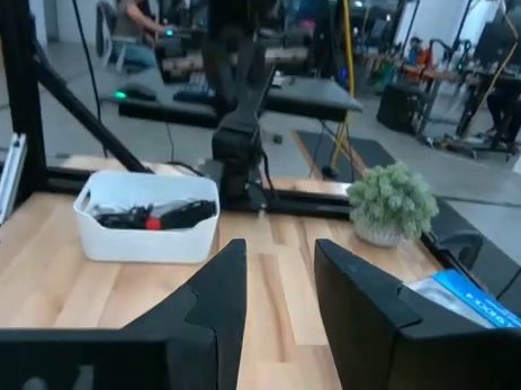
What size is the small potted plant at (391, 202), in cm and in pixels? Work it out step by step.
Actual span ≈ 13.3 cm
Endpoints: (352, 217), (429, 190)
Span in pixels = √((429 − 352)² + (217 − 190)²) = 82 px
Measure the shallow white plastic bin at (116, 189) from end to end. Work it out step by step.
Actual span ≈ 18.5 cm
Endpoints: (76, 215), (217, 219)
Span in pixels = √((217 − 76)² + (219 − 215)²) = 141 px
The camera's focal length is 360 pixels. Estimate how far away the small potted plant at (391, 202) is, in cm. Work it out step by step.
Depth = focal length × actual span ÷ span in pixels = 360 × 13.3 ÷ 82 = 58.4 cm
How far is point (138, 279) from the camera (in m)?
0.494
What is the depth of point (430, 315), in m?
0.062
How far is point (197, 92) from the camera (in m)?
1.128
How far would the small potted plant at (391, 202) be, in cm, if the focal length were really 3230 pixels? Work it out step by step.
Depth = focal length × actual span ÷ span in pixels = 3230 × 13.3 ÷ 82 = 523.9 cm
